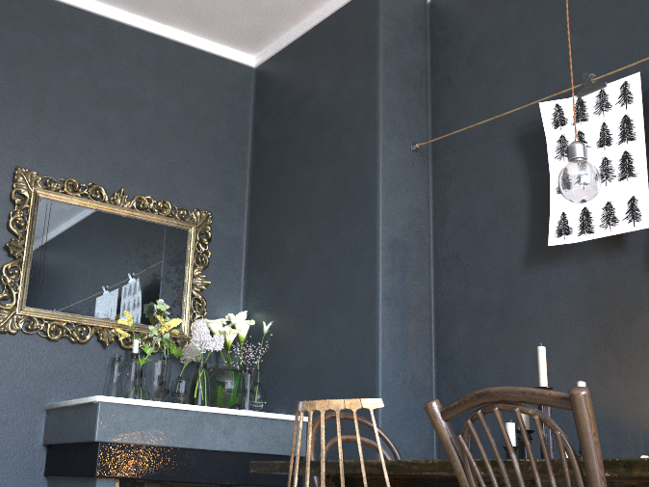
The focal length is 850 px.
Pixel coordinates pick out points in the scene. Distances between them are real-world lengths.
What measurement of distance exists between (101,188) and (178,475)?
1.45 m

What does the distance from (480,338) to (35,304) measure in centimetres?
195

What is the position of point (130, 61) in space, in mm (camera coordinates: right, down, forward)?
(-1007, -946, 4356)

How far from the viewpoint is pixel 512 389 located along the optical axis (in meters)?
1.35

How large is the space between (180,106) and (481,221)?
70.3 inches

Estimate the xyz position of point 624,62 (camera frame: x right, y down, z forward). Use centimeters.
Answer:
(108, -66, 317)

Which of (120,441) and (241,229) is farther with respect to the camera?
(241,229)

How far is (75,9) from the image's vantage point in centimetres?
422

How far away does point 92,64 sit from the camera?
4222mm

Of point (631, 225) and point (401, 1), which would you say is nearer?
point (631, 225)

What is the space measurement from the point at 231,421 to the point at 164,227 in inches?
44.8

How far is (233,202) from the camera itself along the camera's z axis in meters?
4.56

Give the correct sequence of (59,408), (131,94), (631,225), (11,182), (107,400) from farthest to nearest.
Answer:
(131,94) → (11,182) → (59,408) → (107,400) → (631,225)

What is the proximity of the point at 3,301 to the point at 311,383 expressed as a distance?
1.42 meters

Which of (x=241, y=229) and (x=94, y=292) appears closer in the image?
(x=94, y=292)

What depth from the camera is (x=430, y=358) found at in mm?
3668

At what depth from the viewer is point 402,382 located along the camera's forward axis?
3543mm

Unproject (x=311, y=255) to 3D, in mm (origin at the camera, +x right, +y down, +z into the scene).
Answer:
(-63, 54, 4030)

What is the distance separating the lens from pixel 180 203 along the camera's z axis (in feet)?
14.3

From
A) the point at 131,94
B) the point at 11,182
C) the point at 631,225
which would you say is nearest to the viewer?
the point at 631,225

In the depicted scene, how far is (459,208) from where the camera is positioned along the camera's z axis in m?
3.72

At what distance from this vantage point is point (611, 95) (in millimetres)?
3068

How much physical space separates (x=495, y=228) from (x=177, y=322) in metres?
1.55
